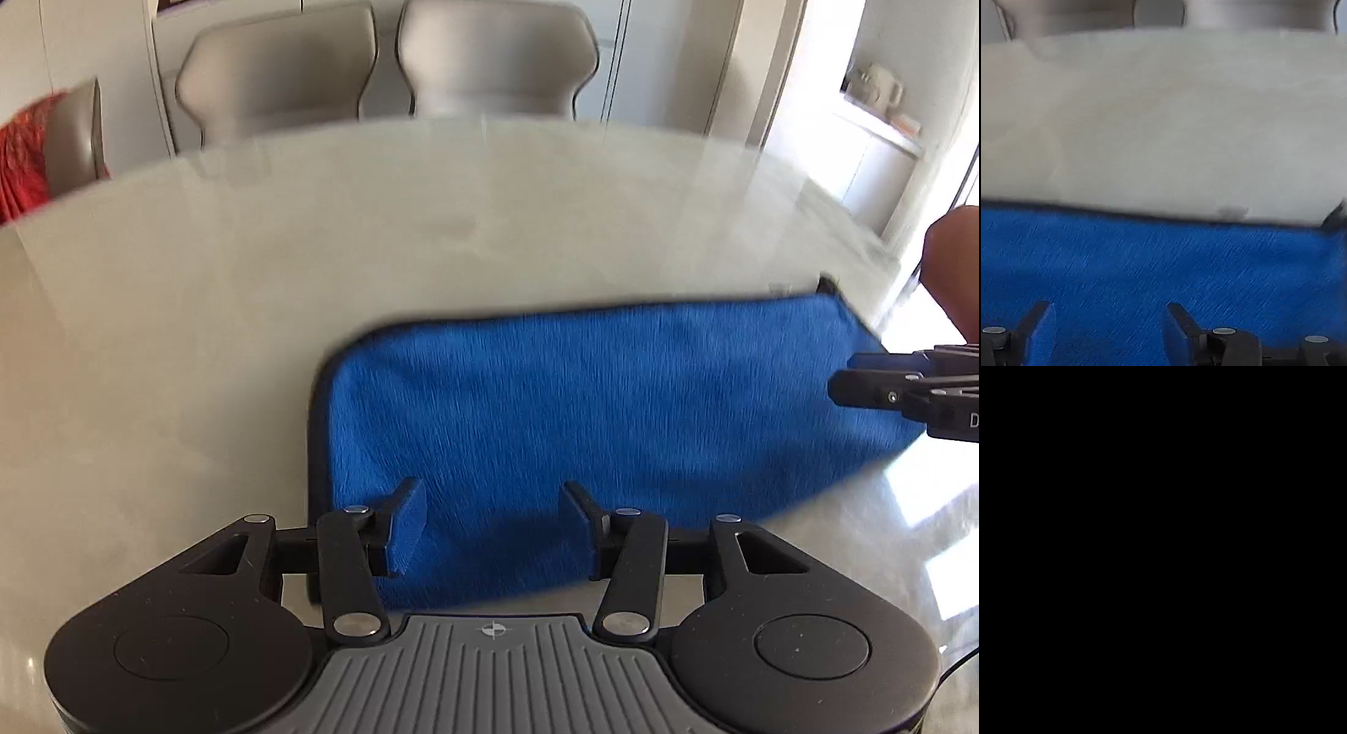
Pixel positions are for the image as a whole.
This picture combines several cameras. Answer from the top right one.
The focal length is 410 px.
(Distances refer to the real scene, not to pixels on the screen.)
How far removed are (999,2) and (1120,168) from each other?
3.334 ft

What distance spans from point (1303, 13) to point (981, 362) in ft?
3.437

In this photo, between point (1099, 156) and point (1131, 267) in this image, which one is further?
point (1099, 156)

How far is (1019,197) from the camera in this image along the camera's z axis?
0.287 metres

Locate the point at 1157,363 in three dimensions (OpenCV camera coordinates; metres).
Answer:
(-0.001, 0.080, 0.175)

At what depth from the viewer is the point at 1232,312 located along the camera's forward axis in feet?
0.634

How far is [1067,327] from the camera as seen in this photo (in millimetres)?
194

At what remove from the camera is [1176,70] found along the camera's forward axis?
0.421 meters

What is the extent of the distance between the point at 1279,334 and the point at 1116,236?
0.108 metres

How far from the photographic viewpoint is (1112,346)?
184mm

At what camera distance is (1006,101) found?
0.417 m

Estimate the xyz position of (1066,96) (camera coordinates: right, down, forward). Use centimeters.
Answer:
(-9.5, -8.7, 40.7)

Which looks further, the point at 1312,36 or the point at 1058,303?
the point at 1312,36

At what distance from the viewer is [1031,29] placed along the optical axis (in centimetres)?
112.5

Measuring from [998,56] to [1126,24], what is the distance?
1.837 feet

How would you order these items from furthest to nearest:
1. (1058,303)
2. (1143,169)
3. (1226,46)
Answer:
1. (1226,46)
2. (1143,169)
3. (1058,303)

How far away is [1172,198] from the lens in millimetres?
269
